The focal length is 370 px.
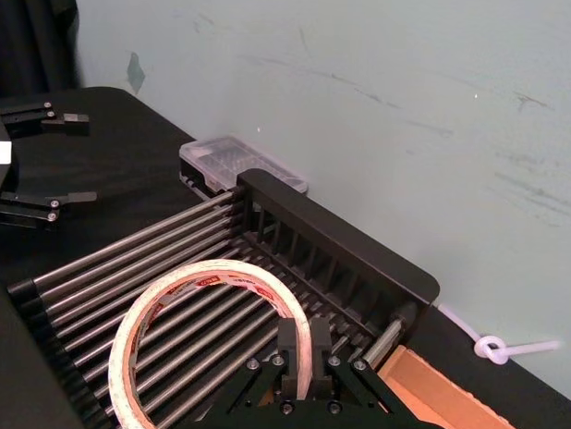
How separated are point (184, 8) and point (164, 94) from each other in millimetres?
169

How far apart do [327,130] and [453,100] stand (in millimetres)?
142

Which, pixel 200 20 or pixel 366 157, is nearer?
pixel 366 157

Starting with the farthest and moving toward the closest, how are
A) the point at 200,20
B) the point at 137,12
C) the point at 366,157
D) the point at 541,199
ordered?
the point at 137,12
the point at 200,20
the point at 366,157
the point at 541,199

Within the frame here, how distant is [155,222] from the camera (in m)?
0.430

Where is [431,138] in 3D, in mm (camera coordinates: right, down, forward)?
(131, -68, 322)

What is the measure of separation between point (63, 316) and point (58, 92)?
1.873 ft

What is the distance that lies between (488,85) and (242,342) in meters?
0.285

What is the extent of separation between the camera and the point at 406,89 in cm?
32.3

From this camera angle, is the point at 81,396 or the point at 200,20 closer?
the point at 81,396

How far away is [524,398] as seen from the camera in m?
0.307

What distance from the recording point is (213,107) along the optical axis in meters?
0.551

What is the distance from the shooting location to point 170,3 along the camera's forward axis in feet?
1.761

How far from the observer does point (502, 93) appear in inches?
10.65

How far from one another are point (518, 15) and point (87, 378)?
0.399 metres

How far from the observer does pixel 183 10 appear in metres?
0.520

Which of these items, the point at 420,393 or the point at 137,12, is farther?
the point at 137,12

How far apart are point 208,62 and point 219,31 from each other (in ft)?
0.171

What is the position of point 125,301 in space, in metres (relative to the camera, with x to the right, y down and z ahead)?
(-0.142, 0.077, 0.322)

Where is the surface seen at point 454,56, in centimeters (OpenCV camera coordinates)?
(13.4, -12.5, 28.6)

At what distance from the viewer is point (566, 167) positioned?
257mm

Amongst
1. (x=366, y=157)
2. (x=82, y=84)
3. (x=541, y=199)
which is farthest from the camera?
(x=82, y=84)

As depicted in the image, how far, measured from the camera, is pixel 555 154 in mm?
259
